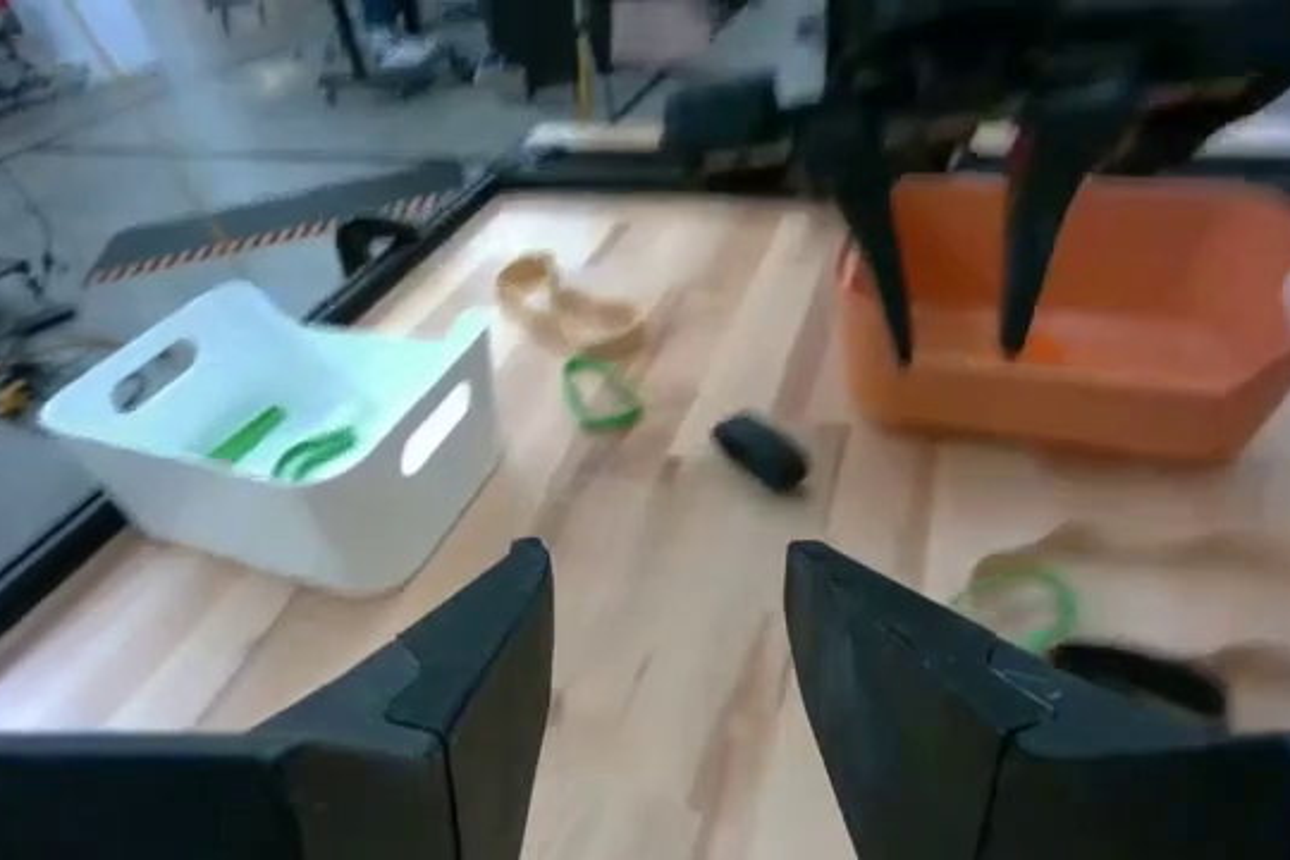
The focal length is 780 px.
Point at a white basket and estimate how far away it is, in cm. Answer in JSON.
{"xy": [342, 529], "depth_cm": 32.3}
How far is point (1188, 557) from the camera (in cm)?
31.5
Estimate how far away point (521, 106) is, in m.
3.741
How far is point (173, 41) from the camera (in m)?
4.964
